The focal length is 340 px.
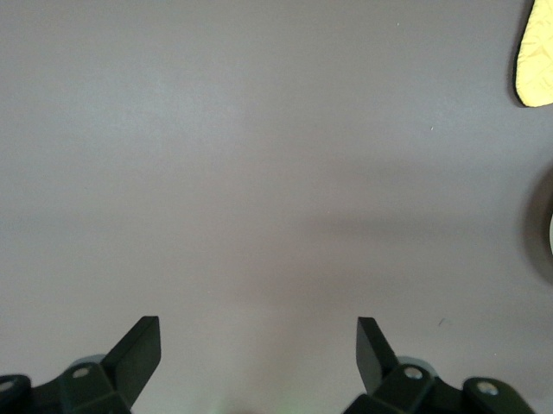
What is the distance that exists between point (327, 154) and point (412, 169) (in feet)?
0.51

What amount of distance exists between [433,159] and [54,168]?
67.7cm

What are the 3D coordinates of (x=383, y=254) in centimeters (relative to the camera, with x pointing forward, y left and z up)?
(63.0, -19.6, -8.2)

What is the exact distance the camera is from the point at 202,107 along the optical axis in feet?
1.88

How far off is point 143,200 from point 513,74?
0.68 metres

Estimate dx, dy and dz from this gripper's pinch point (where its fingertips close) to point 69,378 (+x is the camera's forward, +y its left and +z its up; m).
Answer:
(-0.063, 0.054, 0.011)

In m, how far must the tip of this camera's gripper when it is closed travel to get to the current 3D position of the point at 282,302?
0.50

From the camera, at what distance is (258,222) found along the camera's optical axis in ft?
2.00

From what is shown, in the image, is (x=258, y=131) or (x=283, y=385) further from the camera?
(x=283, y=385)

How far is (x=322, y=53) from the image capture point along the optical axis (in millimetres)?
555

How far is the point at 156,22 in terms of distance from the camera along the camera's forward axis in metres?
0.55

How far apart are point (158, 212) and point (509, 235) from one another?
0.66m

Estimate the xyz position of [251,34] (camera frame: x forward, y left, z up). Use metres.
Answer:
(0.549, 0.047, 0.292)

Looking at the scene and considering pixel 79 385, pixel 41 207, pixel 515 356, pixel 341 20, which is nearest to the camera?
pixel 79 385

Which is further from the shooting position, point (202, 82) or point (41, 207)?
point (41, 207)

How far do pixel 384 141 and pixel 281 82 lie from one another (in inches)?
8.12

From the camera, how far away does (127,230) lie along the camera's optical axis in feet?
2.04

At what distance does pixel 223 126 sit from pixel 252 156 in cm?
7.2

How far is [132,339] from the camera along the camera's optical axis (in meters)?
0.13

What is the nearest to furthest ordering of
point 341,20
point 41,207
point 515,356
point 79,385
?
1. point 79,385
2. point 341,20
3. point 41,207
4. point 515,356

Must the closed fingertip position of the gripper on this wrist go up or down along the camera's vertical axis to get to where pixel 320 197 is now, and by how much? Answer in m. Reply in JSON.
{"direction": "up", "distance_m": 0.087}

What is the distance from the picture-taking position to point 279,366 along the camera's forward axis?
0.68 metres

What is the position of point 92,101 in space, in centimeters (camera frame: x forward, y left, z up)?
(57.1, 32.2, 18.9)

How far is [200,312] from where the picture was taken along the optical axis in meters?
0.66

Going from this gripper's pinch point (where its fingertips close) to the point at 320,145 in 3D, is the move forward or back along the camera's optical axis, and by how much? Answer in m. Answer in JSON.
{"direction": "forward", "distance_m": 0.422}

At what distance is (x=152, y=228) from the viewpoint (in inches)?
24.39

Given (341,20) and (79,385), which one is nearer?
(79,385)
